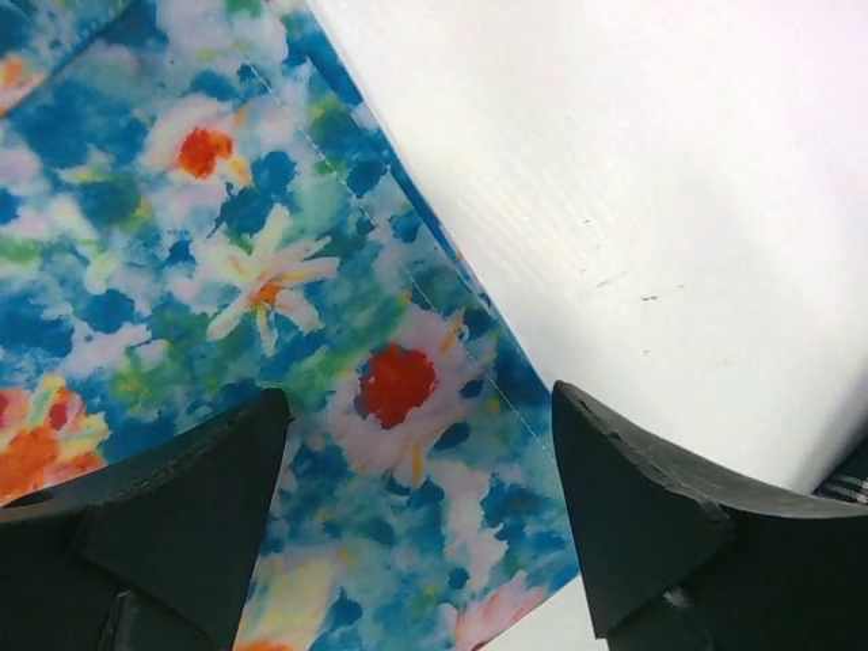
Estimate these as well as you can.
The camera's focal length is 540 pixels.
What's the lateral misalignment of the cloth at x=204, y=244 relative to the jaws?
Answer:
Left: 5 centimeters.
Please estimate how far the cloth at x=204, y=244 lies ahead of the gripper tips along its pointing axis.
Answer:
2 centimeters.
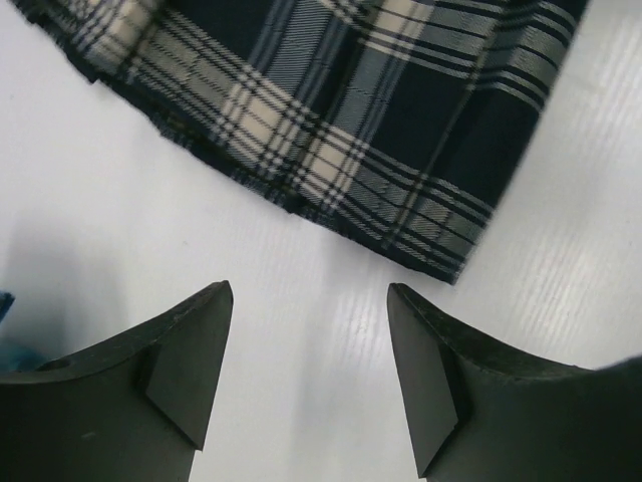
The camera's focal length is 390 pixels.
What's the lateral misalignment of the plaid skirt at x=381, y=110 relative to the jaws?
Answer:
Right: 3 centimeters.
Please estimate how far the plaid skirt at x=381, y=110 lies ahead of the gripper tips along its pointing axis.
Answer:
10 centimeters.
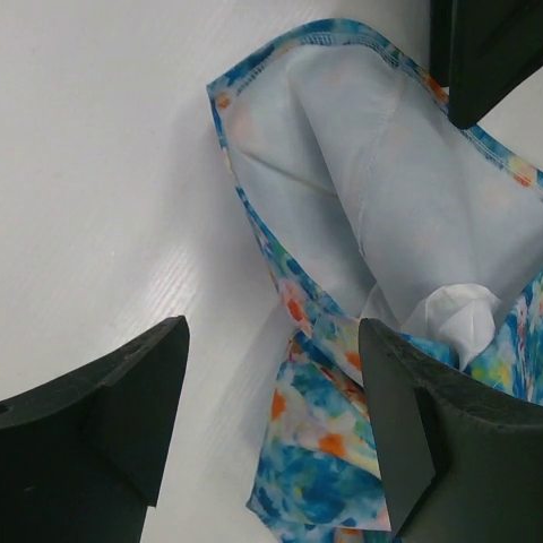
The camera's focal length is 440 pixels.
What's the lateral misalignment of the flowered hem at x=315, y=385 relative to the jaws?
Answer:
Right: 2 centimeters.
